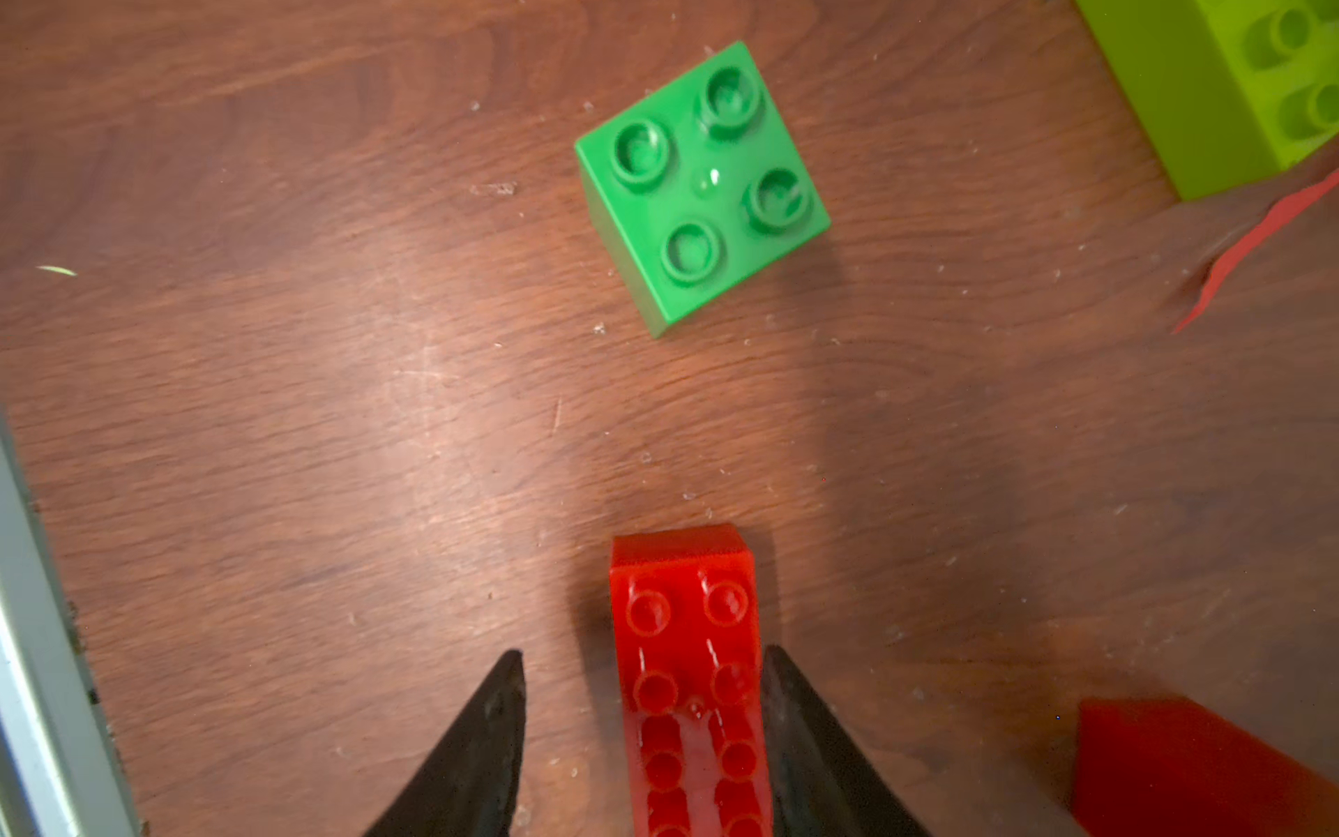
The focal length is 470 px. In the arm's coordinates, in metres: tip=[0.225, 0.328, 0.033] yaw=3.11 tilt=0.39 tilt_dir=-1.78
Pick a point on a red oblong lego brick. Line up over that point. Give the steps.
Red oblong lego brick: at (684, 653)
Where the gripper would land: (649, 672)
Offset right in the picture ≈ 0.008 m
Offset up in the picture ≈ 0.003 m
Picture right, in the arm's axes = (cos(yaw), sin(yaw)) = (cos(3.11), sin(3.11)) = (-1.000, 0.032)
Picture up, in the arm's axes = (-sin(yaw), cos(yaw)) = (-0.032, -1.000)
Move = offset right · picture right + offset up · picture up = 0.008 · (-1.000, 0.032) + 0.003 · (-0.032, -1.000) = (-0.008, -0.003) m
New position = tip + move = (0.225, 0.328) + (-0.008, -0.003) = (0.217, 0.325) m
Length of the move = √((-0.008)² + (-0.003)²) = 0.009 m
Already lined up (within 0.02 m)? 0.009 < 0.02, so yes
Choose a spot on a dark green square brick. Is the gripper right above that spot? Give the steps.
Dark green square brick: at (703, 182)
Where the gripper would land: (649, 672)
Offset right in the picture ≈ 0.007 m
Offset up in the picture ≈ 0.087 m
Picture right, in the arm's axes = (cos(yaw), sin(yaw)) = (cos(3.11), sin(3.11)) = (-1.000, 0.032)
Picture up, in the arm's axes = (-sin(yaw), cos(yaw)) = (-0.032, -1.000)
Move = offset right · picture right + offset up · picture up = 0.007 · (-1.000, 0.032) + 0.087 · (-0.032, -1.000) = (-0.010, -0.087) m
New position = tip + move = (0.225, 0.328) + (-0.010, -0.087) = (0.215, 0.241) m
Length of the move = √((-0.010)² + (-0.087)²) = 0.088 m
Lined up (within 0.02 m)? 0.088 ≥ 0.02, so no
